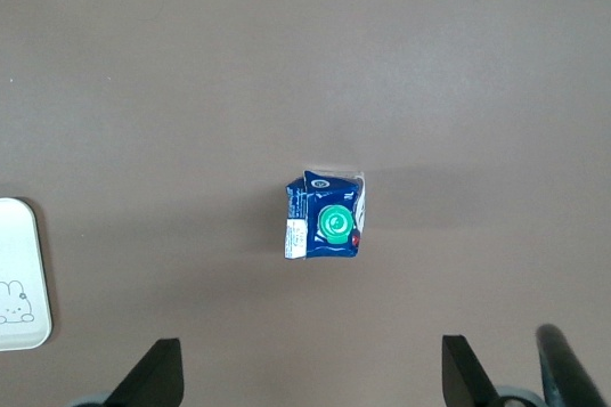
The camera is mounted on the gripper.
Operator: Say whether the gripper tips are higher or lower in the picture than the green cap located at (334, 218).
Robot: lower
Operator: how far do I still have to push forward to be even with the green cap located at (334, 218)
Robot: roughly 9.6in
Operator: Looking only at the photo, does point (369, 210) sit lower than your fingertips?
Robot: no
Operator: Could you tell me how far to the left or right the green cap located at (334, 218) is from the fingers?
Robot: 0.3in to the right
